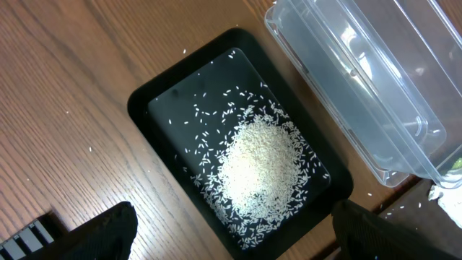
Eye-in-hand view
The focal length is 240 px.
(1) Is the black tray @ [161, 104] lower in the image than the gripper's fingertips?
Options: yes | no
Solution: no
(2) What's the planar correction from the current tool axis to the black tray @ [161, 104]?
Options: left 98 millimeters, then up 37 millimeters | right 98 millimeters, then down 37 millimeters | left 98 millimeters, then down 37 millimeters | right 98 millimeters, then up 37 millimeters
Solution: left 98 millimeters, then down 37 millimeters
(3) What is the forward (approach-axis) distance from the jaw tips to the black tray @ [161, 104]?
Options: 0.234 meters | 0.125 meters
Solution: 0.234 meters
